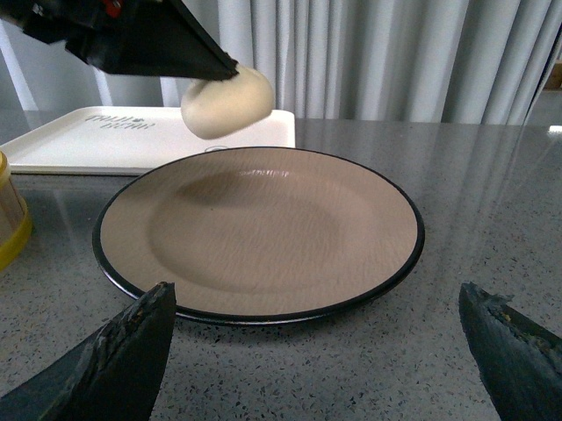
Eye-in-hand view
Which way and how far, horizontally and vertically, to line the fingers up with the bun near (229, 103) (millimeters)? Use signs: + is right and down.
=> -42, -19
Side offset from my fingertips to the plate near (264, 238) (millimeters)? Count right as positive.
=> -21
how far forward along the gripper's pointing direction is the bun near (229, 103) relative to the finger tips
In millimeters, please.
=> 158
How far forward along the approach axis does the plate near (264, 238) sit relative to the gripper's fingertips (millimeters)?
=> 146
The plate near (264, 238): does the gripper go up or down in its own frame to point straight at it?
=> down
